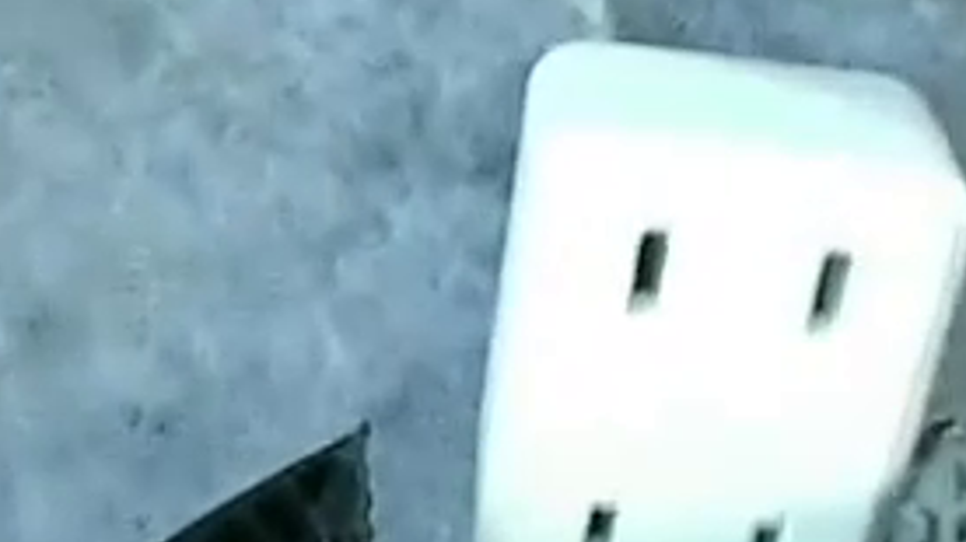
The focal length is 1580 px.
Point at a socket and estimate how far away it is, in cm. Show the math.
Position in the image: (708, 358)
Edges: (488, 373), (915, 433)
Size in pixels = √((915 - 488)² + (433 - 373)²) = 431 px
Actual size ≈ 3.0 cm
Distance from the camera = focal length · actual size / size in pixels = 1580 · 3.0 / 431 = 11.0 cm
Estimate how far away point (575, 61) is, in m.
0.111
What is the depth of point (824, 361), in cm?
10.9
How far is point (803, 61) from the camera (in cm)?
11.8
